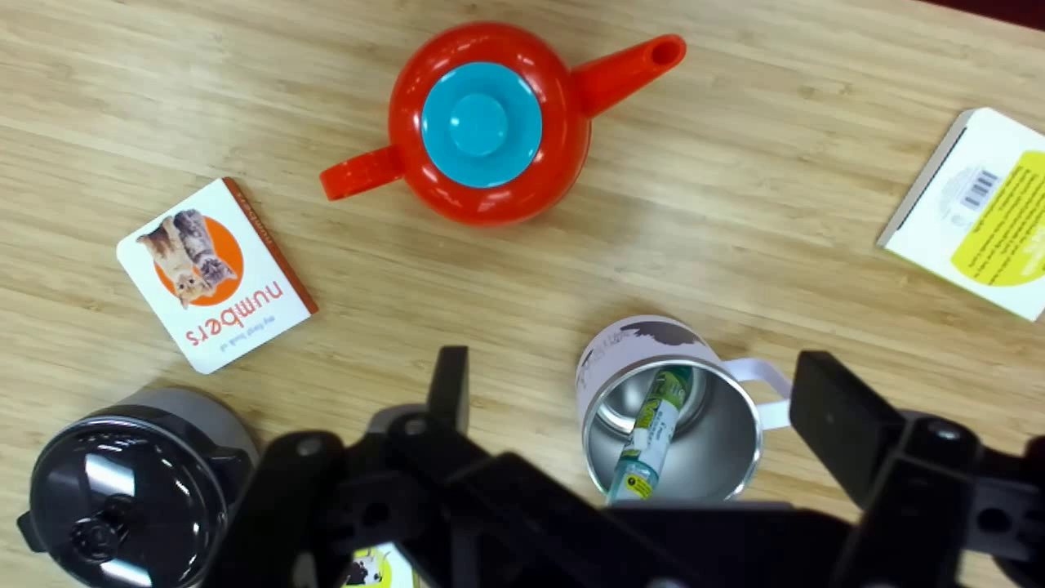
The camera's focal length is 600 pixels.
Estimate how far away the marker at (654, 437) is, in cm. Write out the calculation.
Physical span ~ 2.2 cm
Edges: (632, 430), (670, 443)
Span in pixels = sqrt((670 - 632)**2 + (443 - 430)**2) = 40 px
Depth = focal length * physical span / span in pixels = 600 * 2.2 / 40 = 33.0 cm
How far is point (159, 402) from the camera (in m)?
0.382
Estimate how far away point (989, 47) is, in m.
0.339
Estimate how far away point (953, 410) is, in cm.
38.6
